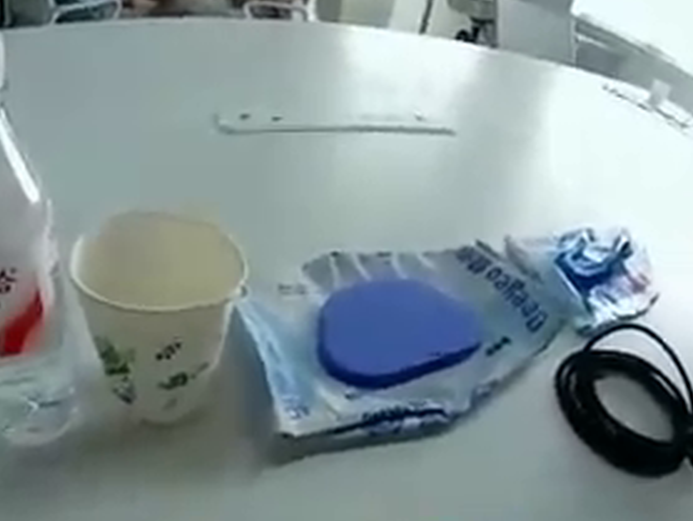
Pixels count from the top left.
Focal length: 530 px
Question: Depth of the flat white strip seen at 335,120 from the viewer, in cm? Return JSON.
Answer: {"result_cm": 57.9}

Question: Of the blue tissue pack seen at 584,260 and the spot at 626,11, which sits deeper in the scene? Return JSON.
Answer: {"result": "spot at 626,11"}

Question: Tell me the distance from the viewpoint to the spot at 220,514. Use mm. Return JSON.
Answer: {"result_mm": 197}

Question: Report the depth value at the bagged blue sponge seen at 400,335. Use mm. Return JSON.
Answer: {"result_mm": 296}

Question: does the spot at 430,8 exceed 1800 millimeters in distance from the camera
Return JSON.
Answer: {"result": true}

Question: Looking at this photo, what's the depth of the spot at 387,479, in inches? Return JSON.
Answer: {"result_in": 9.0}

